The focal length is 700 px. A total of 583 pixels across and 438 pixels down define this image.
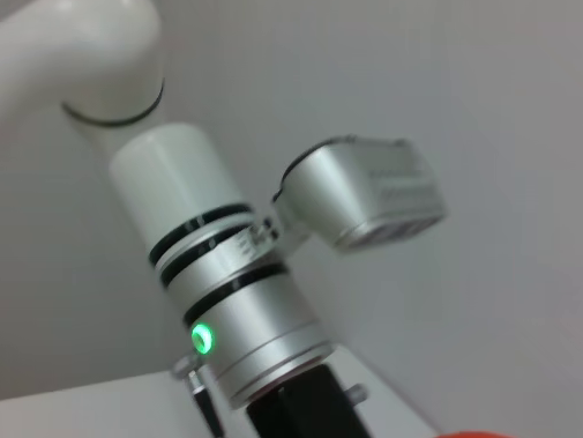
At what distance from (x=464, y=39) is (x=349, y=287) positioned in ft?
1.13

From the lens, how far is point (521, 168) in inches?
22.61

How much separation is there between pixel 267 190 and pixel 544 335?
1.607ft

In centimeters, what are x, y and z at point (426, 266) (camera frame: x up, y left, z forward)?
(-4.8, -13.6, 70.3)

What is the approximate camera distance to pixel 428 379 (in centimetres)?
73.4

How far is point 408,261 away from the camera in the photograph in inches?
28.76

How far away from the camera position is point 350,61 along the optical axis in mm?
765

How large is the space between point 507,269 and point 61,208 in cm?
100.8

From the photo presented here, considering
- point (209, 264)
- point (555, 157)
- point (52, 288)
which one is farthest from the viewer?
point (52, 288)

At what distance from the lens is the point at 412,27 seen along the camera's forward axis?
66.8 centimetres

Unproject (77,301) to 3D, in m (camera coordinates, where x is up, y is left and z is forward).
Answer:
(-0.172, 0.447, 1.474)

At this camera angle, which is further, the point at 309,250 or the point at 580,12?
the point at 309,250

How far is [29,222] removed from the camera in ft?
4.52

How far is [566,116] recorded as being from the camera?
0.53 m

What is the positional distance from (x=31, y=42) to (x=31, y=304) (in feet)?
3.90

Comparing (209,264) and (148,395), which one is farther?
(148,395)

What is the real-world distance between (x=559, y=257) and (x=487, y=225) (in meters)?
0.08

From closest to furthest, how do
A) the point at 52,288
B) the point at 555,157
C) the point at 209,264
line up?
1. the point at 209,264
2. the point at 555,157
3. the point at 52,288

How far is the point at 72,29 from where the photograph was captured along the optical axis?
0.36 metres

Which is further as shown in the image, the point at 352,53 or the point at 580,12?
the point at 352,53

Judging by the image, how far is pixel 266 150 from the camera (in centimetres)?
96.8

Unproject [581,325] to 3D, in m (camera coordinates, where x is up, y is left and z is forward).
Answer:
(-0.083, -0.226, 0.546)

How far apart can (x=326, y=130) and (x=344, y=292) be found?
0.20m
